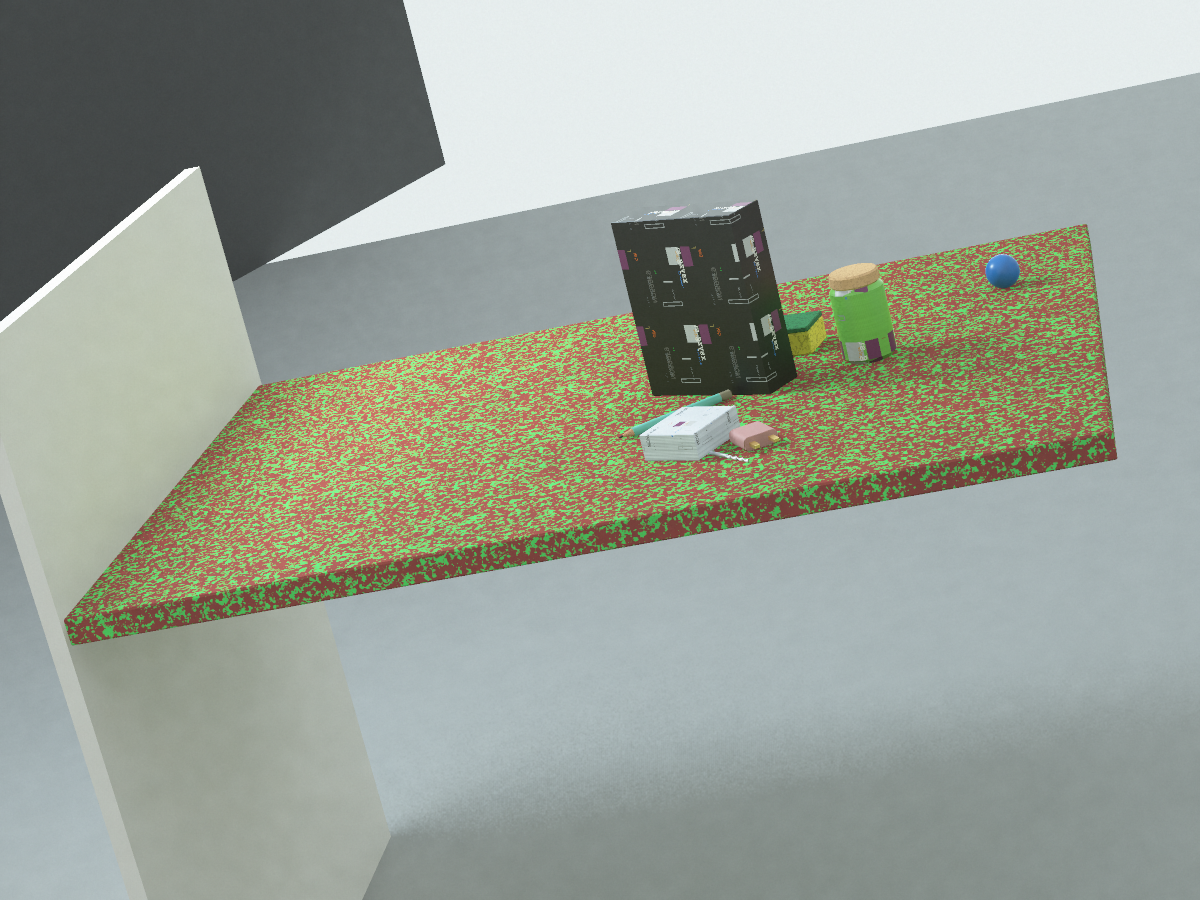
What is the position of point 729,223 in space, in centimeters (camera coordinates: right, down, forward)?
(14.0, -24.5, 299.5)

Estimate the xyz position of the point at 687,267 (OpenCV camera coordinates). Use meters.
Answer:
(0.097, -0.202, 3.053)

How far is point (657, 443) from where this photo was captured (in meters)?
2.909

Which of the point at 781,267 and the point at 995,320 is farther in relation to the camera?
the point at 781,267

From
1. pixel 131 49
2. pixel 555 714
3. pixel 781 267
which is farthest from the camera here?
pixel 131 49

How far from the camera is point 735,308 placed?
3.034 m

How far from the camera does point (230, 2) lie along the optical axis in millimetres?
7769

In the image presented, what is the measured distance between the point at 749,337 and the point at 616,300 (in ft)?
11.267

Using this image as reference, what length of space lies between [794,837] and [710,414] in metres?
0.827

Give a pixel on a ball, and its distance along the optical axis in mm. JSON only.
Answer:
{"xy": [1002, 271], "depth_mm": 3212}

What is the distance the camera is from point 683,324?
3088 mm

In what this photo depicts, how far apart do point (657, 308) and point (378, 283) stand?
4.203m

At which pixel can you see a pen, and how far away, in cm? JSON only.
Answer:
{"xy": [700, 403], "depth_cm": 305.3}

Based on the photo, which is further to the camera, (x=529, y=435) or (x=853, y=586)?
(x=853, y=586)

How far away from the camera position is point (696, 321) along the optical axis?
3075 millimetres

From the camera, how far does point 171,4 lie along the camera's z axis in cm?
754.7

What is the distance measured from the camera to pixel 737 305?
3031 mm

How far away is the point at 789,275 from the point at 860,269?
324.4cm

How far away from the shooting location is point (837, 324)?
10.093ft
